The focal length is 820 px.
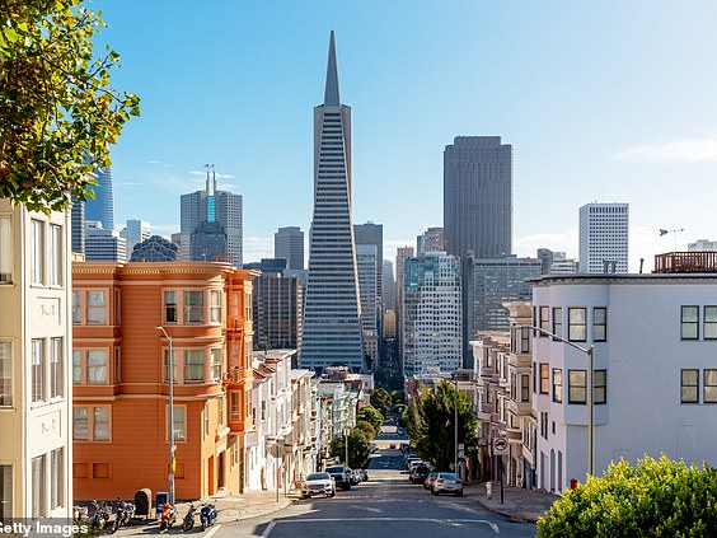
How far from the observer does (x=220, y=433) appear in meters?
42.5

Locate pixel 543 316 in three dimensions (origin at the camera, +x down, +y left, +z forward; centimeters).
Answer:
(245, -963, 4273)

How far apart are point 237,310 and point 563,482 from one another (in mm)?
19038

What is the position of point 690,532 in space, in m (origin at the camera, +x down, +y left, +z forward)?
(5.22, -6.59, 16.22)

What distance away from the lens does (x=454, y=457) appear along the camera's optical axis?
2464 inches

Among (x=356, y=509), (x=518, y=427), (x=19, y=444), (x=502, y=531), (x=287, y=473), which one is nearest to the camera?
(x=19, y=444)

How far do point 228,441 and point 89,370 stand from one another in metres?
9.49

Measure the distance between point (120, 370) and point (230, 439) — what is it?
340 inches

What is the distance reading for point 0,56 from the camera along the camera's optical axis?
451 inches

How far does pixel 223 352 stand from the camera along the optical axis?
137 feet

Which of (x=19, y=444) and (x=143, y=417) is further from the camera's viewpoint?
(x=143, y=417)

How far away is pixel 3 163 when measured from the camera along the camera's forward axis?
1280 cm

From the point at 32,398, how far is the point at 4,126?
7938 mm

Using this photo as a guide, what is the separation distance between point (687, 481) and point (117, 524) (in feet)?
70.4

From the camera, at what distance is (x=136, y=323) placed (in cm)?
3964

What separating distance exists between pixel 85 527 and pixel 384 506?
18817 mm

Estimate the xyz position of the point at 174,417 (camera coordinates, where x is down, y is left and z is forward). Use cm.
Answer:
(701, 865, 3901)

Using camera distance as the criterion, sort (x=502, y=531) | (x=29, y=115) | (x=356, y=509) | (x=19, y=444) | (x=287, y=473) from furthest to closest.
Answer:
(x=287, y=473) > (x=356, y=509) > (x=502, y=531) > (x=19, y=444) > (x=29, y=115)

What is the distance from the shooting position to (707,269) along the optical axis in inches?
1602

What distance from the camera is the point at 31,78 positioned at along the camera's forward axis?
40.8ft

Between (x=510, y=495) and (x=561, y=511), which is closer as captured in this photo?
(x=561, y=511)

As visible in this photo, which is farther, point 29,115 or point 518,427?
point 518,427

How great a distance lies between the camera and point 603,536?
17235mm
